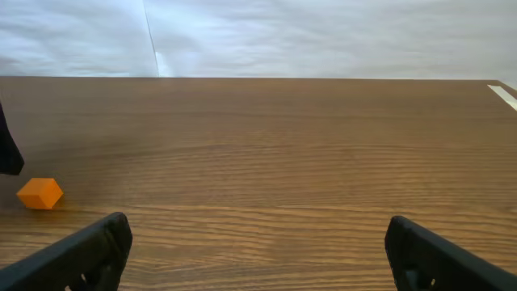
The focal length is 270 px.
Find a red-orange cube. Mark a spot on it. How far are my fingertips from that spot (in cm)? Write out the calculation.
Where the fingertips would meet: pixel (258, 229), depth ≈ 9.9 cm
Red-orange cube: pixel (39, 194), depth ≈ 29.6 cm
Ahead = object depth - fingertip depth = 29.6 - 9.9 = 19.7 cm
Right of the fingertips ≈ -24.5 cm
Down from the fingertips ≈ 2.1 cm
Total distance = sqrt(ahead^2 + right^2 + down^2) = sqrt(19.7^2 + (-24.5)^2 + 2.1^2) = 31.5 cm
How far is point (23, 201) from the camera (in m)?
0.30
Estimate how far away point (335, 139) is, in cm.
42.4
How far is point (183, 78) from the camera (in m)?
0.61
